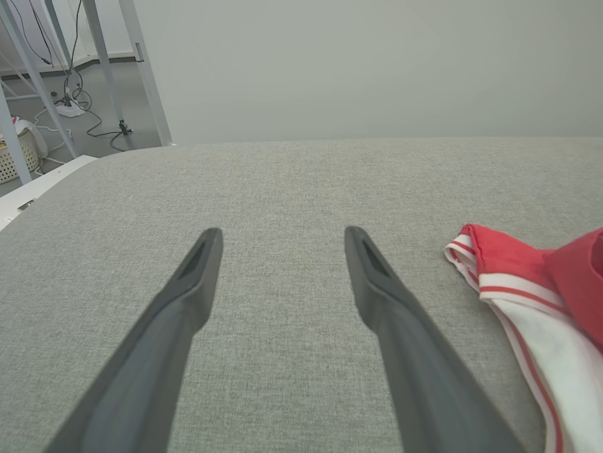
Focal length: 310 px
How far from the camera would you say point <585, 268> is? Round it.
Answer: That's 18 cm.
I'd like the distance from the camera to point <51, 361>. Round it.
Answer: Maybe 17 cm.
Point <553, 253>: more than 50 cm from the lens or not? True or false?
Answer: false
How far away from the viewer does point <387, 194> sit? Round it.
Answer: Maybe 28 cm.
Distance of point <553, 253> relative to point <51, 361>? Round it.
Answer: Just about 32 cm.
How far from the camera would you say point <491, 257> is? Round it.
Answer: Around 21 cm.
